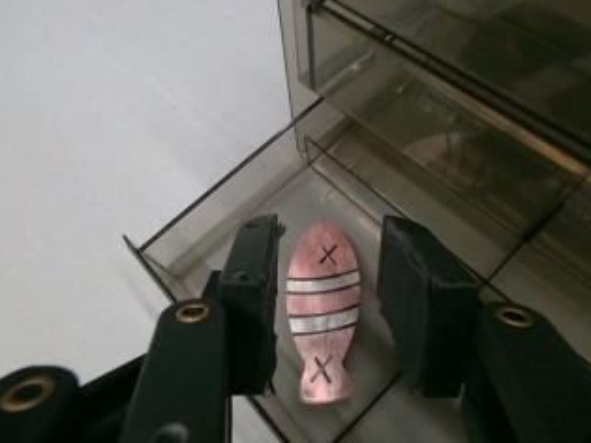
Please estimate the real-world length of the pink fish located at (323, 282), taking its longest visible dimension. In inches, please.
Roughly 2 inches
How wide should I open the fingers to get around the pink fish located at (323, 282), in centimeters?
Roughly 2 centimeters
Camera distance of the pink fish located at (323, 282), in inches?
Roughly 5 inches
